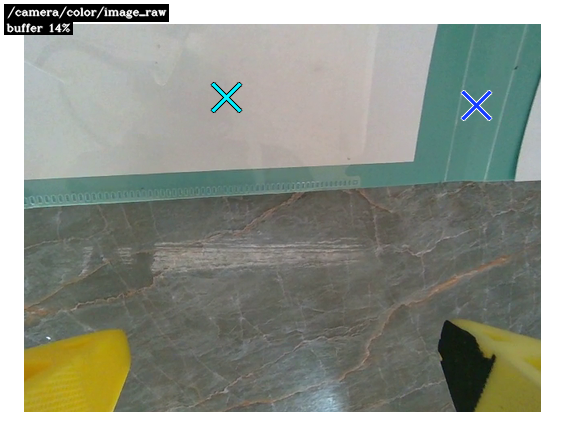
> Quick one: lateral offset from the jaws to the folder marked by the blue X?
Right by 8.2 centimetres
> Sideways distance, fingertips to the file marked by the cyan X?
Left by 2.0 centimetres
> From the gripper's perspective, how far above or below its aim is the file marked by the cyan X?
Up by 6.2 centimetres
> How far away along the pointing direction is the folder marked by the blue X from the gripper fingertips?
7.3 centimetres
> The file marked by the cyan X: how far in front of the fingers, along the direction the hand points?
4.5 centimetres
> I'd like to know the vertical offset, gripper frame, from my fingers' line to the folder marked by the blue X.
Up by 5.7 centimetres
